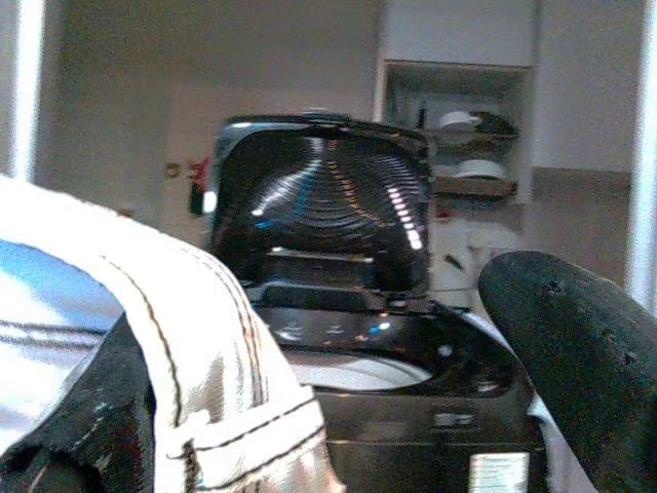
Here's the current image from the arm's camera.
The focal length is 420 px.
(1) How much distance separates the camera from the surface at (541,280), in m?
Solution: 0.080m
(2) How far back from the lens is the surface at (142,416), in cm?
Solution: 6.1cm
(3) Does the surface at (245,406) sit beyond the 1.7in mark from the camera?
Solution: yes
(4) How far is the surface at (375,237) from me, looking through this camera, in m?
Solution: 0.792m
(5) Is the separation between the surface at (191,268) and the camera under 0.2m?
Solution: yes
